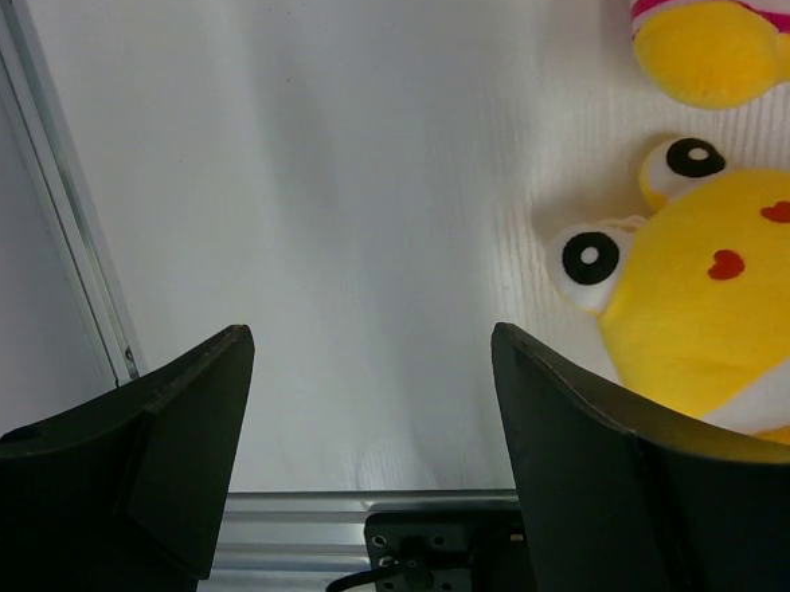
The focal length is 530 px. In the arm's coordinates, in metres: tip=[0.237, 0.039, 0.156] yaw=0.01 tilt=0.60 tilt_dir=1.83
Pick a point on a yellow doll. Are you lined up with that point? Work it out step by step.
Yellow doll: at (711, 7)
Going straight down, the gripper lands at: (418, 229)
Error right in the image ≈ 0.103 m
Error up in the image ≈ 0.094 m
Image right, in the arm's axes = (cos(yaw), sin(yaw)) = (cos(0.01), sin(0.01)) = (1.000, 0.010)
Image up, in the arm's axes = (-sin(yaw), cos(yaw)) = (-0.010, 1.000)
Move = error right · image right + error up · image up = 0.103 · (1.000, 0.010) + 0.094 · (-0.010, 1.000) = (0.102, 0.095) m
New position = tip + move = (0.237, 0.039) + (0.102, 0.095) = (0.339, 0.134) m
Distance to move = √(0.102² + 0.095²) = 0.139 m
Lined up (within 0.02 m)? 0.139 ≥ 0.02, so no
